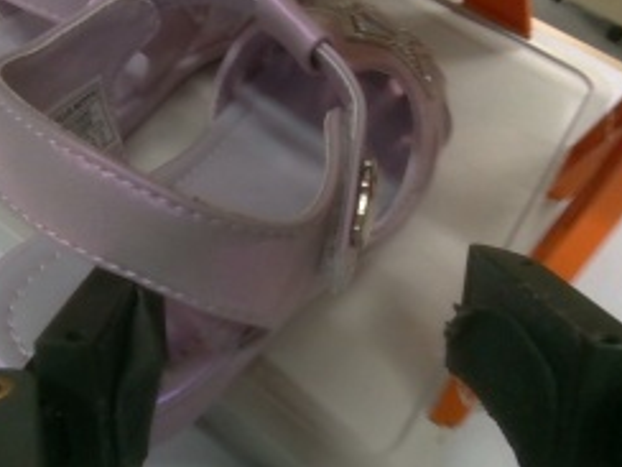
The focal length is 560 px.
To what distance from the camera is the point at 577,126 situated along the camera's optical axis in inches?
9.79

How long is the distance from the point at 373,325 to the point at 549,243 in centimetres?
4.8

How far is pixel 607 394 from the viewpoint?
71 millimetres

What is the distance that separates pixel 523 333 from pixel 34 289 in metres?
0.093

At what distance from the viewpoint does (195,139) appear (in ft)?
0.588

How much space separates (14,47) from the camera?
0.155m

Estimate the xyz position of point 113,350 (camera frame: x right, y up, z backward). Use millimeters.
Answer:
(-26, -15, -69)

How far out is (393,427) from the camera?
13.3 centimetres

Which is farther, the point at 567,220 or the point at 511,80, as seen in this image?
the point at 511,80

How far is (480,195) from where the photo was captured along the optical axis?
0.664 ft

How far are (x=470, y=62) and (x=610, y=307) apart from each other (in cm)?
12.8

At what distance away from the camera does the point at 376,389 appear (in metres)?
0.139

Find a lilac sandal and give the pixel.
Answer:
(169, 207)

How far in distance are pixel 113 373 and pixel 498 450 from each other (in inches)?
4.51

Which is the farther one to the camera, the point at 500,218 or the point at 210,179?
the point at 500,218

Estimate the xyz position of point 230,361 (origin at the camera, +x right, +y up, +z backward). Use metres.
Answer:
(-0.014, -0.023, -0.098)

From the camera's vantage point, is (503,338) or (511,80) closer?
(503,338)

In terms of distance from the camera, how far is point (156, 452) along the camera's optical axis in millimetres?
121
